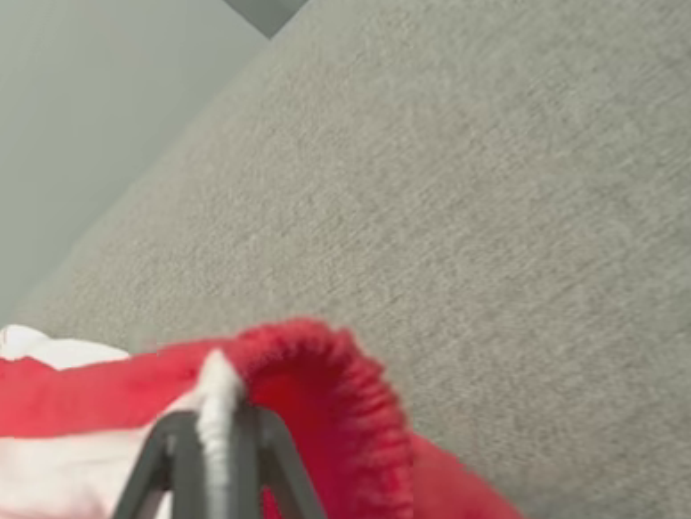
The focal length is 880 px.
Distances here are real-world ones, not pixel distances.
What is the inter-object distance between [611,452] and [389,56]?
0.147m

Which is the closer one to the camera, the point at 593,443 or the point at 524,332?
the point at 593,443

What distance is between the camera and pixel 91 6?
0.640 metres

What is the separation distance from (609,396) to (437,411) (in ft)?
0.107

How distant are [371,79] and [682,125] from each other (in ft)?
0.354

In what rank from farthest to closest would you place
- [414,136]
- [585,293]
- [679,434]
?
[414,136], [585,293], [679,434]

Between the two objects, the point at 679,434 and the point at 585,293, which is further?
the point at 585,293

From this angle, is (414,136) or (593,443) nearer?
(593,443)

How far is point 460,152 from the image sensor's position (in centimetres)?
20.4

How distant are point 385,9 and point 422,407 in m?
0.150

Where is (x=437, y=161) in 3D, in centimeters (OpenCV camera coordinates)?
(2.0, -2.1, 20.8)

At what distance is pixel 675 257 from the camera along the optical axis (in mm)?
151

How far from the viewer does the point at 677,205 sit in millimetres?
155

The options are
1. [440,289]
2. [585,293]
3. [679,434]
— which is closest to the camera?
[679,434]

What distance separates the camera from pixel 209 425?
96mm

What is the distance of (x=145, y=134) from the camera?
711 millimetres

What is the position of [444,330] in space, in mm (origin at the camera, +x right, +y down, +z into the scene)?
(19, 14, 176)

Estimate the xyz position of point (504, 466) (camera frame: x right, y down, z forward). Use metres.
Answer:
(0.026, 0.034, 0.150)

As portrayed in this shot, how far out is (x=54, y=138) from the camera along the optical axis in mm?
699

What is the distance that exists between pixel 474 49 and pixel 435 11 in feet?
0.101

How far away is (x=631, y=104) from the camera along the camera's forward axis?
0.576ft

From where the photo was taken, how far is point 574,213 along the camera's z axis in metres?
0.170

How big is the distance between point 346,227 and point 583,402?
3.42 inches
